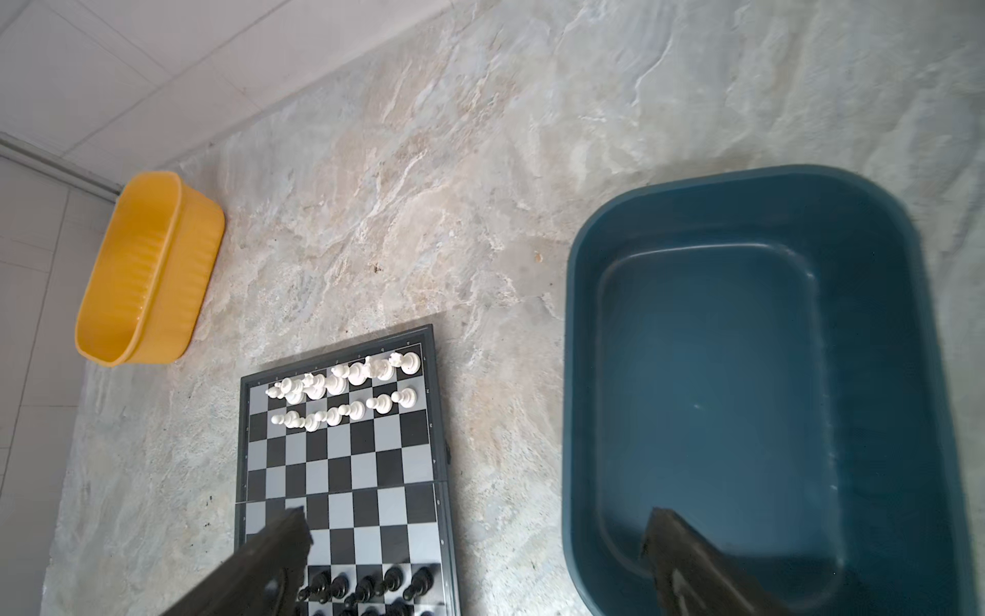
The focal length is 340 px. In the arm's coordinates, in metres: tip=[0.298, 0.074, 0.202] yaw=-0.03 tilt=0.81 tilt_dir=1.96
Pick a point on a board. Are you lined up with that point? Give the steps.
Board: pixel (346, 469)
Where the gripper would land, going straight down: (570, 464)
Gap right in the image ≈ -0.199 m
Gap up in the image ≈ -0.007 m
Image right, in the arm's axes = (cos(yaw), sin(yaw)) = (cos(-0.03), sin(-0.03)) = (1.000, -0.030)
Image up, in the arm's axes = (-sin(yaw), cos(yaw)) = (0.030, 1.000)
Move = gap right × image right + gap up × image up = -0.199 × (1.000, -0.030) + (-0.007) × (0.030, 1.000) = (-0.199, -0.001) m
New position = tip + move = (0.298, 0.074) + (-0.199, -0.001) = (0.099, 0.073) m
Length of the move = √((-0.199)² + (-0.001)²) = 0.199 m
Lined up (within 0.02 m)? 0.199 ≥ 0.02, so no
